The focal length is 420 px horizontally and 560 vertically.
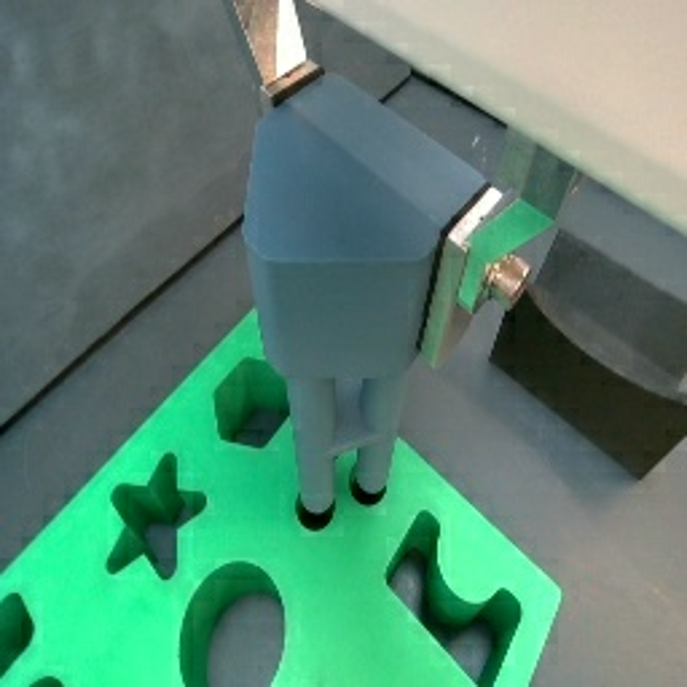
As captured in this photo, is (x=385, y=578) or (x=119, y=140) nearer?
(x=385, y=578)

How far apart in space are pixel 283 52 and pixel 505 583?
0.212 metres

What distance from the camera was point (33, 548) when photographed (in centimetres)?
23.1

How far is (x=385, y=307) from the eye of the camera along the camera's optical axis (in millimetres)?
123

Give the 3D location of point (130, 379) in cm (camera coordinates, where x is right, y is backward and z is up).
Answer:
(-16.8, -34.3, -2.0)

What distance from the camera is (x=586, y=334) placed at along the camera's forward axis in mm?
345

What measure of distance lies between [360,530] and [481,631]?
0.089 meters

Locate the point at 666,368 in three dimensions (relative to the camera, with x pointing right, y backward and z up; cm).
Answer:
(25.6, -32.1, -1.3)

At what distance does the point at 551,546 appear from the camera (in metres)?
0.272

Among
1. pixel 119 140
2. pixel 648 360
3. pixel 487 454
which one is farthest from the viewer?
pixel 119 140

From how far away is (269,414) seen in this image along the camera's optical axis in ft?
1.053

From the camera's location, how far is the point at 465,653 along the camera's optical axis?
241mm

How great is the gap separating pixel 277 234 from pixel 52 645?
0.680 feet

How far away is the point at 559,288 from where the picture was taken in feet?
1.177

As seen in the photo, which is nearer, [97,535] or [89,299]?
[97,535]

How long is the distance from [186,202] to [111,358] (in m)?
0.128

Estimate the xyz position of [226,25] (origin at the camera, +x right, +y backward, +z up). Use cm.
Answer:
(-10.7, -41.1, 23.8)

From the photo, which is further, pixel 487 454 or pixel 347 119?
pixel 487 454

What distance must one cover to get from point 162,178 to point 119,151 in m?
0.038

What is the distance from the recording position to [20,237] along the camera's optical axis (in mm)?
322

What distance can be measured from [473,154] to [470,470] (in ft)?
0.934

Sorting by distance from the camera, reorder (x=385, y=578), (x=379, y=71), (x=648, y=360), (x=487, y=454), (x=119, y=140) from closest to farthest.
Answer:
(x=385, y=578), (x=487, y=454), (x=648, y=360), (x=119, y=140), (x=379, y=71)

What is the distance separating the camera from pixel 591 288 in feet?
1.145
